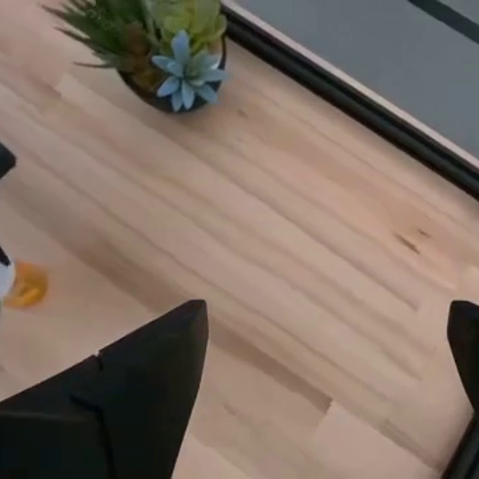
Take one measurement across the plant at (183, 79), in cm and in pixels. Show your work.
Actual span ≈ 5.0 cm
Edges: (168, 96), (209, 52)
Apparent span = √((209 − 168)² + (96 − 52)²) = 60 px
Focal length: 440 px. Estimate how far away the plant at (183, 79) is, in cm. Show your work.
Depth = focal length × actual span ÷ apparent span = 440 × 5.0 ÷ 60 = 36.7 cm
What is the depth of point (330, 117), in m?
0.459
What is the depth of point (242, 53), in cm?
46.8
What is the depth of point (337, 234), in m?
0.429
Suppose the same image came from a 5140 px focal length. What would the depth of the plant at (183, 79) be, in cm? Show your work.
Depth = focal length × actual span ÷ apparent span = 5140 × 5.0 ÷ 60 = 428.3 cm
